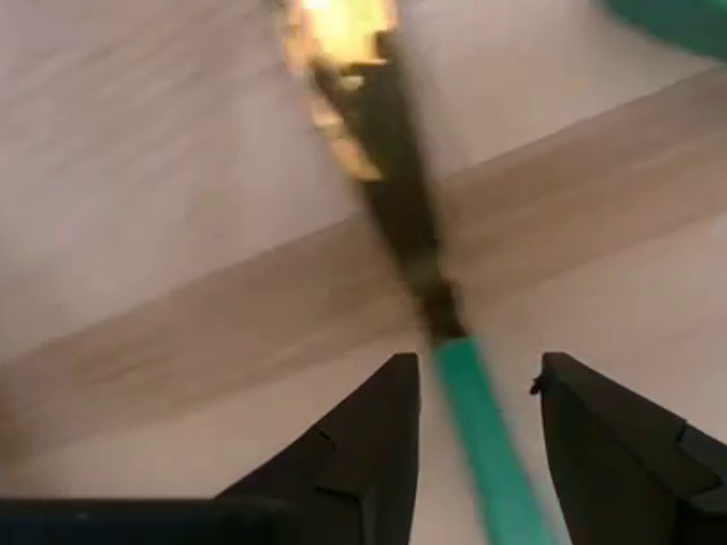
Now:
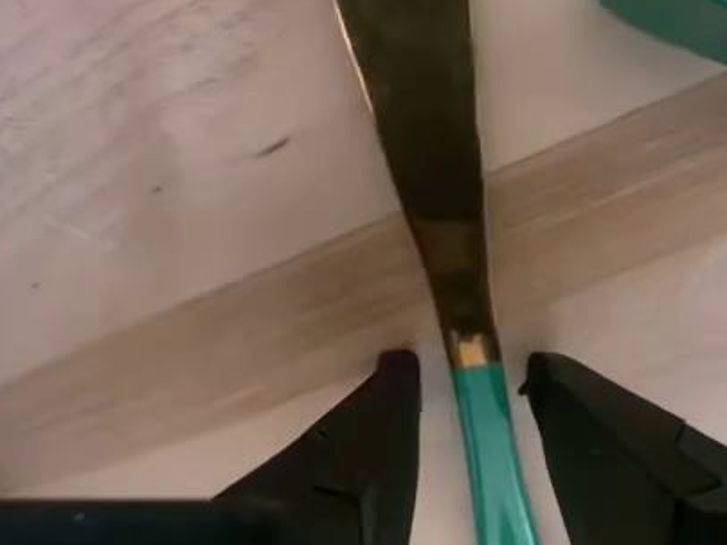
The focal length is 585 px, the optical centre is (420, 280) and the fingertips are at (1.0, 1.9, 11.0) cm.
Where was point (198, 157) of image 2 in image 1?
[260, 134]
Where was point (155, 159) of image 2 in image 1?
[226, 131]
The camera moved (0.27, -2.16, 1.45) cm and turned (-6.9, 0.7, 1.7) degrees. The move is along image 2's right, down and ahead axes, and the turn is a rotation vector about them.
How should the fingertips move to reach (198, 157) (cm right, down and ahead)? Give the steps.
Match in image 1: (260, 134)
Lens distortion: small
Without the rotation = (260, 134) rotated by (6.9, -0.7, -1.7) degrees = (240, 61)
Shift in y = 61 - 157 = -96 px
Pixels from centre = 61 - 280 = -219 px
Depth = (focal length * move down - pixels from centre * move ahead) / shift = (585 * (-2.16) - (-219) * 1.45) / (-96) = (-1263.6 - (-317.55)) / (-96) = -946.05 / (-96) = 9.9 cm
Right of the camera = (x - centre x) * depth / focal length = (198 - 420) * 9.9 / 585 = -3.8 cm
Down from the camera = (y - centre y) * depth / focal length = (157 - 280) * 9.9 / 585 = -2.1 cm
Offset = (right, down, depth) - fingertips = (-3.8, -2.1, 9.9) - (1.0, 1.9, 11.0) = (-4.8, -4.0, -1.1) cm
Would closing now pinch that exact spot? no
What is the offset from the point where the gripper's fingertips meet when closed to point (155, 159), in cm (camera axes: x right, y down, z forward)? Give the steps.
Match in image 1: (226, 131)
Lens distortion: small
Without the rotation = (226, 131) rotated by (6.9, -0.7, -1.7) degrees = (205, 59)
Shift in y = 59 - 159 = -100 px
Pixels from centre = 59 - 280 = -221 px
Depth = (focal length * move down - pixels from centre * move ahead) / shift = (585 * (-2.16) - (-221) * 1.45) / (-100) = (-1263.6 - (-320.45)) / (-100) = -943.15 / (-100) = 9.4 cm
Right of the camera = (x - centre x) * depth / focal length = (155 - 420) * 9.4 / 585 = -4.3 cm
Down from the camera = (y - centre y) * depth / focal length = (159 - 280) * 9.4 / 585 = -1.9 cm
Offset = (right, down, depth) - fingertips = (-4.3, -1.9, 9.4) - (1.0, 1.9, 11.0) = (-5.3, -3.8, -1.6) cm
Would closing now pinch that exact spot? no
